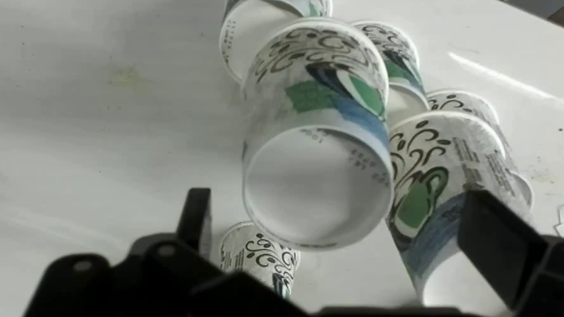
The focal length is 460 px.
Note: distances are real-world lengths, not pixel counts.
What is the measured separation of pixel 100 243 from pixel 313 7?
0.361 meters

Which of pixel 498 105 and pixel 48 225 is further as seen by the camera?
pixel 48 225

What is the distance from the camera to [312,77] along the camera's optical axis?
0.211 m

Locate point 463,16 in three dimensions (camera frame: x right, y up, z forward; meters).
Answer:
(0.143, 0.113, 0.382)

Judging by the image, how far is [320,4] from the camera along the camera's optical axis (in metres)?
0.333

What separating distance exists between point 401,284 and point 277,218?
1.164 feet

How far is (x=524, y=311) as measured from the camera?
9.2 cm

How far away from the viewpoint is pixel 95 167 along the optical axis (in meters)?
0.460

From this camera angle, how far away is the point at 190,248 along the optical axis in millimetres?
117

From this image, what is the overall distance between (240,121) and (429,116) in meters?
0.186

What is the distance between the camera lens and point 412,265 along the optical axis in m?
0.238

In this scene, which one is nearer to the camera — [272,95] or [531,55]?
[272,95]

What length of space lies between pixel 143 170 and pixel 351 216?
31.1 centimetres

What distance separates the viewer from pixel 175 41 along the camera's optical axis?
1.304 ft

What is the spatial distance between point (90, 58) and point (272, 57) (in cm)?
23.2

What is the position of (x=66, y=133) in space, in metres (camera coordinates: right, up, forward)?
(-0.213, 0.025, 0.443)

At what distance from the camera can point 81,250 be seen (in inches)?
20.25

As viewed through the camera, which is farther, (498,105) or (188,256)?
(498,105)

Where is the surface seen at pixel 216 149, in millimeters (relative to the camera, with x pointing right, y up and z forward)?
(-64, 8, 445)

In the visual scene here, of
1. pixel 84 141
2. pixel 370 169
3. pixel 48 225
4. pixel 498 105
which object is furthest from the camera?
pixel 48 225

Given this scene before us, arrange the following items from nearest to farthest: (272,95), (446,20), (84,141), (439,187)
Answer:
(272,95), (439,187), (446,20), (84,141)

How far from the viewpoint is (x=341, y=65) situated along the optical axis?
0.223m

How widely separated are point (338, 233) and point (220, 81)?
0.811 ft
